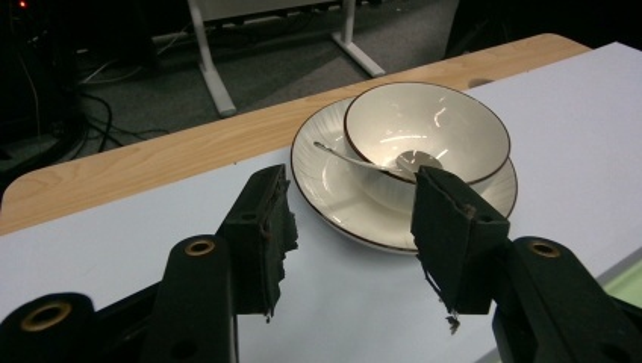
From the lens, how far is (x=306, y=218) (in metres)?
0.263

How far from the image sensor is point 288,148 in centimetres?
31.9

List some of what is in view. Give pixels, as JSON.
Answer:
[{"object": "spoon", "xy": [412, 159]}]

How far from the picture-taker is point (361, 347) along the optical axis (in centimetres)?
19.8

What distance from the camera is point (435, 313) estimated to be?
0.698 ft

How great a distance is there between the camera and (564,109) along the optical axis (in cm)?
37.4

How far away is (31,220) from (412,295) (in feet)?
1.052

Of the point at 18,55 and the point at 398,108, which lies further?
the point at 18,55

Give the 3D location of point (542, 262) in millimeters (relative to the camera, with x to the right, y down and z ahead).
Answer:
(44, 16, 64)

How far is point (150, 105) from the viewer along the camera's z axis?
142.9 cm

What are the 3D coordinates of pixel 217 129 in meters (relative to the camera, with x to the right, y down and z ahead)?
(-0.115, -0.058, 0.368)

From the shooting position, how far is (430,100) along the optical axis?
0.265m

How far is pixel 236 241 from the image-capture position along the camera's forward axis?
7.6 cm

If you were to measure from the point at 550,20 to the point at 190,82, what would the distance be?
147.3 cm

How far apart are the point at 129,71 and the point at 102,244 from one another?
1676 mm

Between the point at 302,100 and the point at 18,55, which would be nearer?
the point at 302,100

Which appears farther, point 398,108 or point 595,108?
point 595,108

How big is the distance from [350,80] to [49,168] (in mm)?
1403
